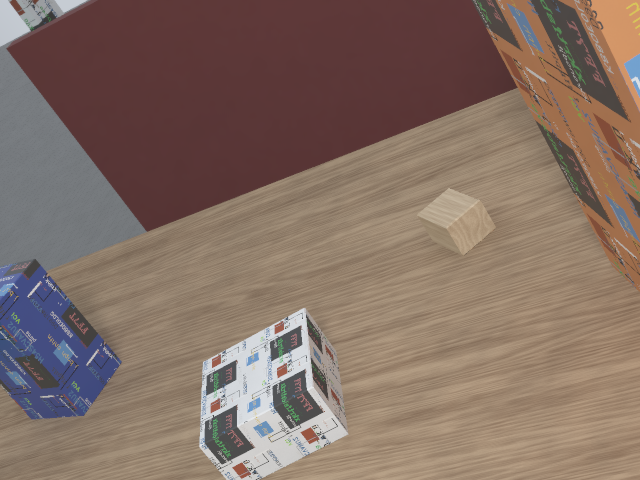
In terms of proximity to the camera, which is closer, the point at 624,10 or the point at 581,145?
the point at 624,10

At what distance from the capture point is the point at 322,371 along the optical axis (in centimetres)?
77.7

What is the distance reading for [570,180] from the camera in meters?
0.702

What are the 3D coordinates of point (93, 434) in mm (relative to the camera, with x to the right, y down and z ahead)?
(-192, 165, 944)

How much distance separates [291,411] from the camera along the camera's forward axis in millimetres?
744

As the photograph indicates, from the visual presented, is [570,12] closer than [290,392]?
Yes

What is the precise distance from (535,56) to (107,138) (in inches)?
37.94

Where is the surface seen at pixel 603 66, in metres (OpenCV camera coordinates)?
(0.122, -0.075, 0.479)

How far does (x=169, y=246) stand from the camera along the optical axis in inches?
46.12

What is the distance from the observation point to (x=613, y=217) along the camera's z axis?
25.52 inches

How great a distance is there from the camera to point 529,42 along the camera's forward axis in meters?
0.580

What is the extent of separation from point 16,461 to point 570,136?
1.959 feet

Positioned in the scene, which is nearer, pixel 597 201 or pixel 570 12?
pixel 570 12

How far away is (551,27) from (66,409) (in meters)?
0.622

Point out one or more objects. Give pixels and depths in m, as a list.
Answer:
- box [271,399]: 0.750 m

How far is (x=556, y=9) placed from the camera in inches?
19.43

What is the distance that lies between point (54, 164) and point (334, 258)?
10.211 ft

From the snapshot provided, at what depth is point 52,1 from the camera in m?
2.608
